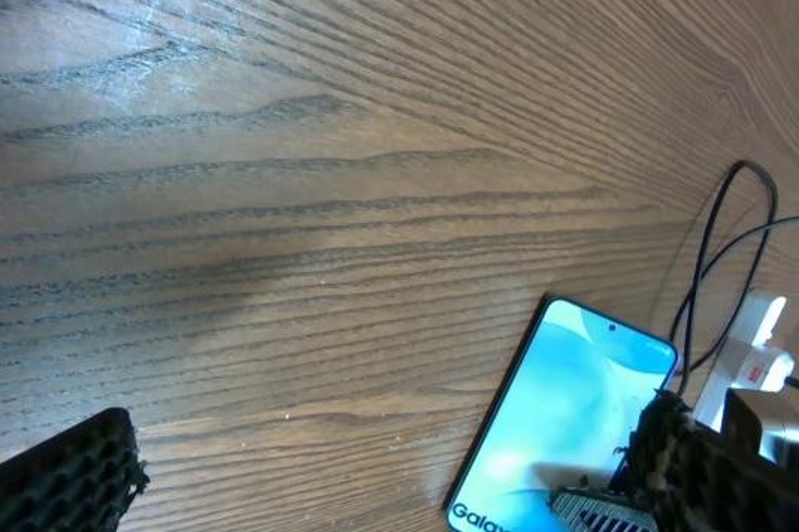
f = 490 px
Ignoring sideways offset, the phone at pixel (590, 369) is ahead of the fingertips along the gripper's axis by 15.6 cm.
Relative to the end effector, the phone at pixel (590, 369) falls on the right.
